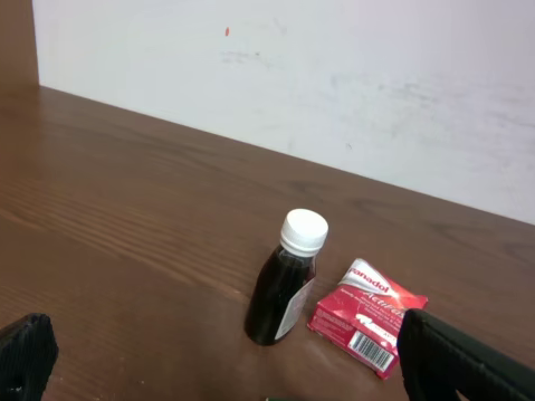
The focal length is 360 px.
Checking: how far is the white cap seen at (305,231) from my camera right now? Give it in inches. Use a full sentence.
The distance between the lens and the white cap seen at (305,231) is 9.4 in.
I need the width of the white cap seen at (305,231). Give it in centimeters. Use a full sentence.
The physical width of the white cap seen at (305,231) comes out to 2.9 cm.
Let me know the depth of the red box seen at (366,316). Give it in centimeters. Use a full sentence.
The z-distance from the camera to the red box seen at (366,316) is 28.6 cm.
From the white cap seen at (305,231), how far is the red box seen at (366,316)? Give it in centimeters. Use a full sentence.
The distance of the white cap seen at (305,231) from the red box seen at (366,316) is about 10.4 cm.
